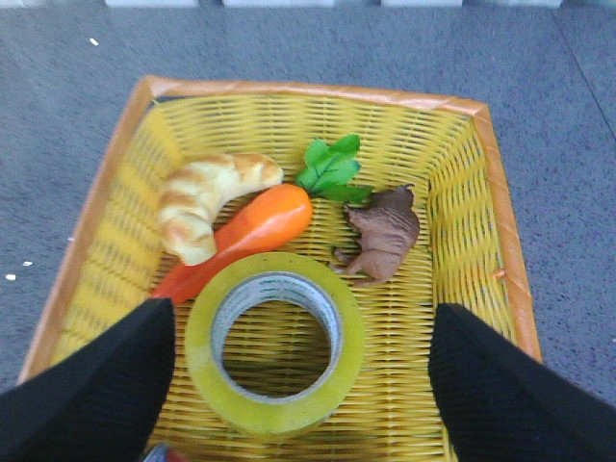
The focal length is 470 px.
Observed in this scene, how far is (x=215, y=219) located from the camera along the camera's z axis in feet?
1.256

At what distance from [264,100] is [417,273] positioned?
0.605 ft

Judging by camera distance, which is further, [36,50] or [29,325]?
[36,50]

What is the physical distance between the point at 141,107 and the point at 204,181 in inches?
3.18

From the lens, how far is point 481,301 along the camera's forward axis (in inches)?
12.79

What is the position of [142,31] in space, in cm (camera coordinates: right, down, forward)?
(-17.3, -20.1, 51.0)

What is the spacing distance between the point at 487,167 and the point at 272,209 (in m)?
0.165

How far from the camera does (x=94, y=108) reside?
0.452m

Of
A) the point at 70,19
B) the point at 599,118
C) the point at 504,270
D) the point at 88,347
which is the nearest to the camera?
the point at 88,347

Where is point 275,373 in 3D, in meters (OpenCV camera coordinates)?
(-0.020, 0.108, 0.333)

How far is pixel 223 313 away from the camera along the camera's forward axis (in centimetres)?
31.0

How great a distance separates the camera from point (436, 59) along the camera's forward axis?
0.508 meters

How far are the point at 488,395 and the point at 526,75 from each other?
19.78 inches

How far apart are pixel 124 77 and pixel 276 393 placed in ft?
1.114

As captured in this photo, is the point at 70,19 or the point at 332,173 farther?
the point at 70,19

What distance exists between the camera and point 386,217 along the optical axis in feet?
1.184

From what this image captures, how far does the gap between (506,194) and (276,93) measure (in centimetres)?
19.1

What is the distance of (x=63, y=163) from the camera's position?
1.371ft

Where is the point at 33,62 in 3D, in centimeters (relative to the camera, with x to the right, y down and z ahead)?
(-27.2, -15.8, 47.9)

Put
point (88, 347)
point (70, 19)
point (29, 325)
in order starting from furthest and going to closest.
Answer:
point (70, 19) → point (29, 325) → point (88, 347)

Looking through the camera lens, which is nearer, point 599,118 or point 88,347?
point 88,347

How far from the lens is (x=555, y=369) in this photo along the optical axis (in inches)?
13.72

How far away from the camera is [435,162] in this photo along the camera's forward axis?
1.338 feet
